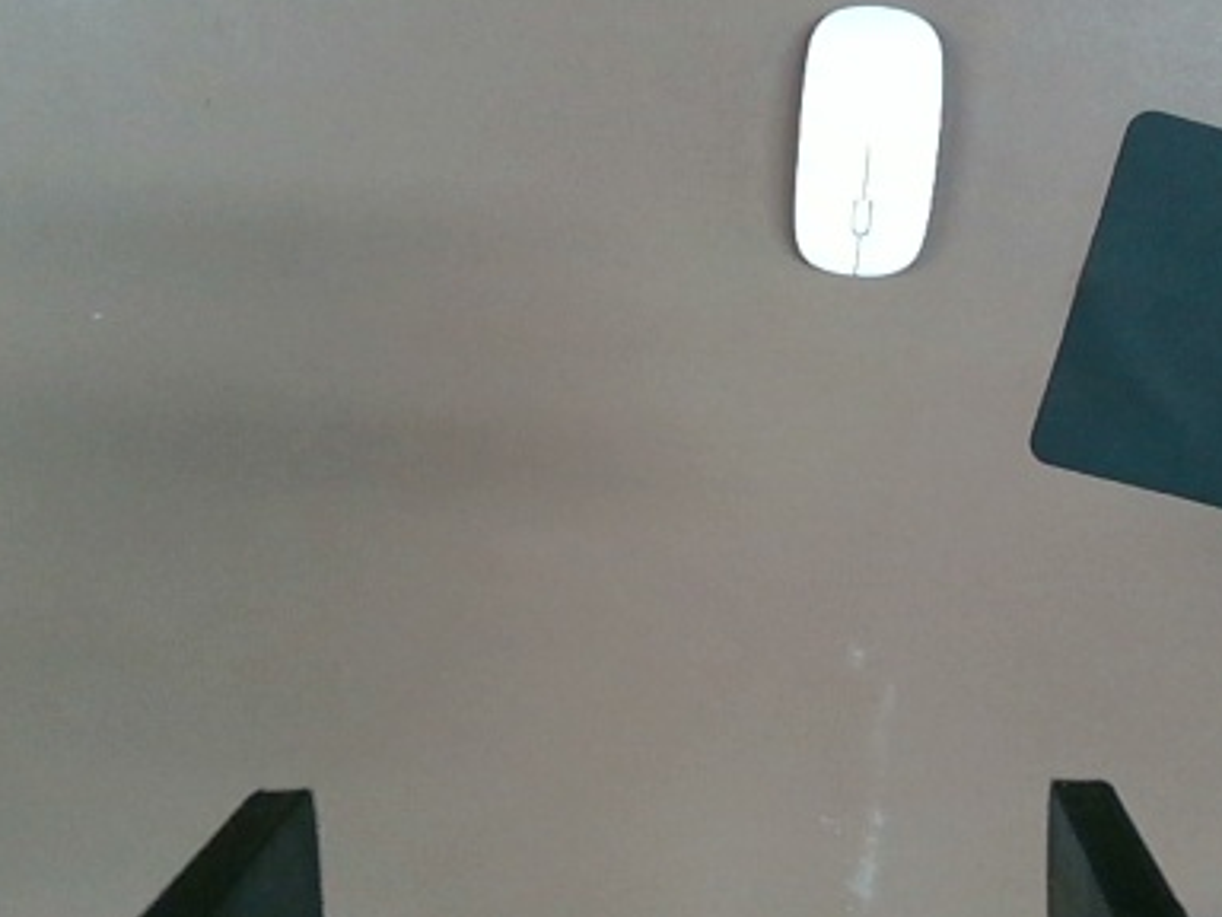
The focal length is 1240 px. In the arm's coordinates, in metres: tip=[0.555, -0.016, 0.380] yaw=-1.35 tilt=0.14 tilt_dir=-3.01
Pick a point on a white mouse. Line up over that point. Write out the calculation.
White mouse: at (873, 58)
Spot straight below the gripper: (753, 280)
Offset right in the picture ≈ 0.053 m
Offset up in the picture ≈ 0.094 m
Picture right, in the arm's axes = (cos(yaw), sin(yaw)) = (cos(-1.35), sin(-1.35)) = (0.219, -0.976)
Picture up, in the arm's axes = (-sin(yaw), cos(yaw)) = (0.976, 0.219)
Move = offset right * picture right + offset up * picture up = 0.053 * (0.219, -0.976) + 0.094 * (0.976, 0.219) = (0.103, -0.031) m
Target = tip + move = (0.555, -0.016) + (0.103, -0.031) = (0.658, -0.047) m
Distance to move = sqrt(0.103^2 + (-0.031)^2) = 0.108 m
Lined up already (within 0.02 m)? 0.108 >= 0.02, so no
